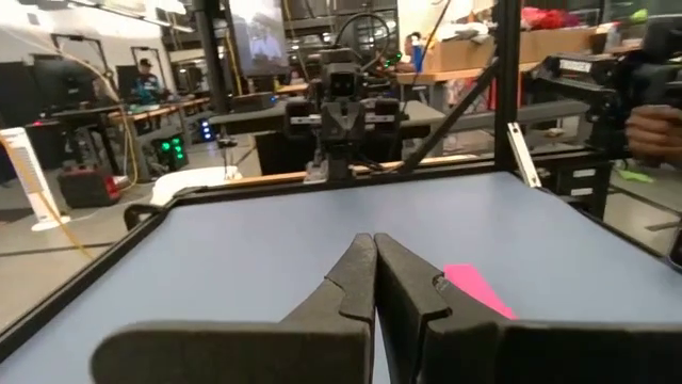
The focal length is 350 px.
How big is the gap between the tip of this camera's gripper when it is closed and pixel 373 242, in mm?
14

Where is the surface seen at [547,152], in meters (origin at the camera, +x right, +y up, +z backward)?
(0.468, 0.101, -0.789)

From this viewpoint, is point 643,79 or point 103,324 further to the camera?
point 643,79

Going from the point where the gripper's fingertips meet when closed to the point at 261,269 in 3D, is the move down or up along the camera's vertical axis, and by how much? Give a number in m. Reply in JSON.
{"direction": "down", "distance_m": 0.086}

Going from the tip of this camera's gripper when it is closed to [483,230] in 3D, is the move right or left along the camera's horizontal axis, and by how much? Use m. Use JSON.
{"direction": "right", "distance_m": 0.202}

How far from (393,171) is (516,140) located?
265 mm

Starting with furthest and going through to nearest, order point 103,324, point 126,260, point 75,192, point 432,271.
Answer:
point 75,192, point 126,260, point 103,324, point 432,271

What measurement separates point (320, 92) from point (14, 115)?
16.709 feet

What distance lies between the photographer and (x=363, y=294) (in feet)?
0.223

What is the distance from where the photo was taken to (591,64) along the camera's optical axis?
0.764 metres

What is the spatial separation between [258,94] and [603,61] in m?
0.990

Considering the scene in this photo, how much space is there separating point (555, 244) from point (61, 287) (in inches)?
26.91

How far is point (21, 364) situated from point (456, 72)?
7.716 ft

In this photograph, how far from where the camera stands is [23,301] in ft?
7.723

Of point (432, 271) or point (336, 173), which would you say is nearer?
point (432, 271)

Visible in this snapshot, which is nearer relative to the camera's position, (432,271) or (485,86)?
(432,271)

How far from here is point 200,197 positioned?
809 millimetres

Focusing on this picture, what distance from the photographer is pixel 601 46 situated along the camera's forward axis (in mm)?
2349

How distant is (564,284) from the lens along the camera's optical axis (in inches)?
14.90

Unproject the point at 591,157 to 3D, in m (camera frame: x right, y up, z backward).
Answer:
(0.548, 0.085, -0.755)

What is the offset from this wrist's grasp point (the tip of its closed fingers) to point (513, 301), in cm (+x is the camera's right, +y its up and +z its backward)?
(16.9, -9.2, -25.3)

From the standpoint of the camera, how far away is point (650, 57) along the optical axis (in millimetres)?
665

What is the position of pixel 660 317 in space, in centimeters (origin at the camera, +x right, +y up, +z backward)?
(29.3, -11.3, -31.7)

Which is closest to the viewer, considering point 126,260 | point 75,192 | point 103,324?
point 103,324

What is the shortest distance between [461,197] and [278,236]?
350 mm

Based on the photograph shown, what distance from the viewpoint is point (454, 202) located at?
2.104 feet

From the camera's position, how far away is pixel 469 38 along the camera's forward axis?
2.199 m
